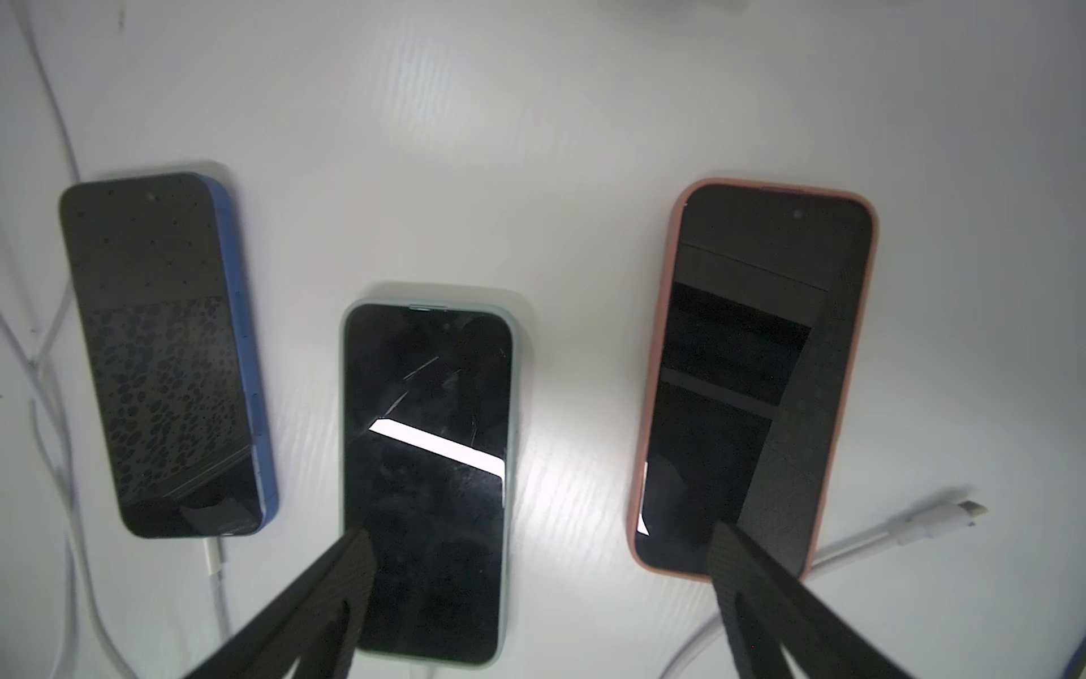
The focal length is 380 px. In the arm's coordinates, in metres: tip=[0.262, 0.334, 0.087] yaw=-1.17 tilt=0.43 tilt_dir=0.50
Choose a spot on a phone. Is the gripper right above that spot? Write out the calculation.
Phone: pixel (153, 246)
Going straight down, the gripper lands at: (547, 451)
Error right in the picture: about -0.166 m
Error up in the picture: about 0.080 m
Picture right, in the arm's axes = (cos(yaw), sin(yaw)) = (cos(-1.17), sin(-1.17)) = (0.390, -0.921)
Picture up, in the arm's axes = (-sin(yaw), cos(yaw)) = (0.921, 0.390)
Move = error right * picture right + error up * picture up = -0.166 * (0.390, -0.921) + 0.080 * (0.921, 0.390) = (0.009, 0.184) m
New position = tip + move = (0.262, 0.334) + (0.009, 0.184) = (0.271, 0.518) m
Length of the move = sqrt(0.009^2 + 0.184^2) = 0.184 m
Lined up (within 0.02 m)? 0.184 >= 0.02, so no
